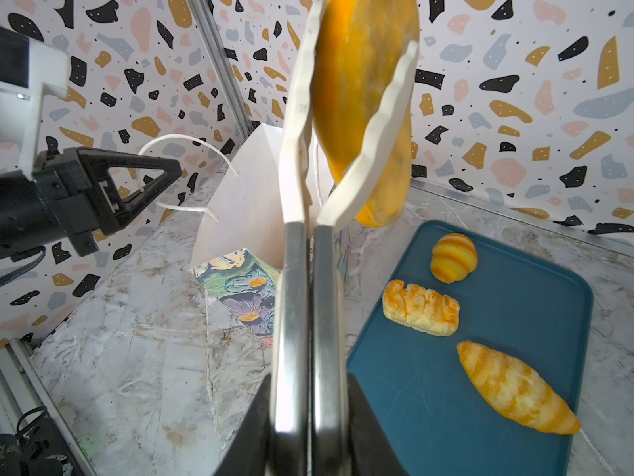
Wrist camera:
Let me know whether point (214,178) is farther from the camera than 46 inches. no
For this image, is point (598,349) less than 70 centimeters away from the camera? yes
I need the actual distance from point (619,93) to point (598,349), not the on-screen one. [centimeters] Roughly 32.9 centimeters in a straight line.
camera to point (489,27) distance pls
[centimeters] Roughly 38.6 centimeters from the viewpoint.
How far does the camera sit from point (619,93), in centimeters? Its depth is about 36.3 centimeters.
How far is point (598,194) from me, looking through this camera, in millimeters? Point (598,194) sits about 458 millimeters away.
